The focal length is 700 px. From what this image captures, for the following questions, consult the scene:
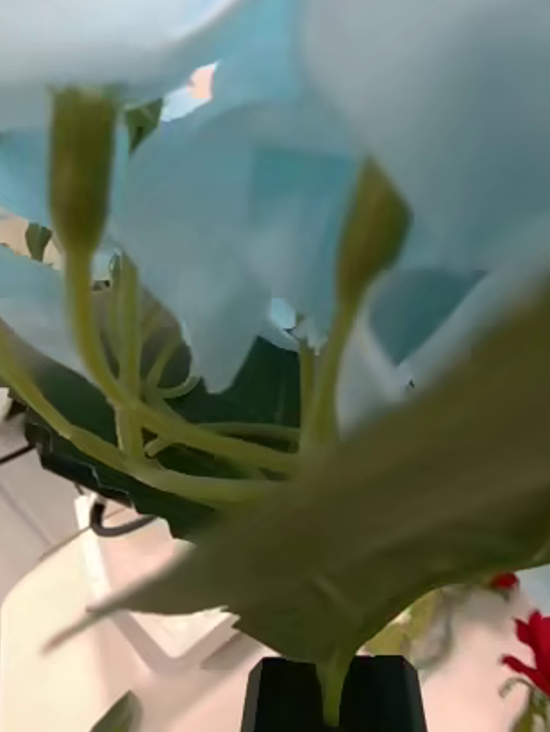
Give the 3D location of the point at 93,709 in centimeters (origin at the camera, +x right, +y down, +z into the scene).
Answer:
(-17.7, 33.7, 71.5)

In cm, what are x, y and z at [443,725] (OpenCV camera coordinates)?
(11.8, 25.0, 49.2)

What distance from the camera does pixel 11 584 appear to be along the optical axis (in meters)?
2.468

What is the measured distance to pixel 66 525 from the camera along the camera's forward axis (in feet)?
8.078

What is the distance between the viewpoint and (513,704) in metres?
0.477

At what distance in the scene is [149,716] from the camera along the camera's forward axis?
26.17 inches

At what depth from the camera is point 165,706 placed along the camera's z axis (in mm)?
664

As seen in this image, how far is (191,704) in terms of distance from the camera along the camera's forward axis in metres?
0.647

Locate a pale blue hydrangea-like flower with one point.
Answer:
(490, 22)

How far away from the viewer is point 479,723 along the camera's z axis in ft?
1.572

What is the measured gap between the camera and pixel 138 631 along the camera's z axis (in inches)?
25.43
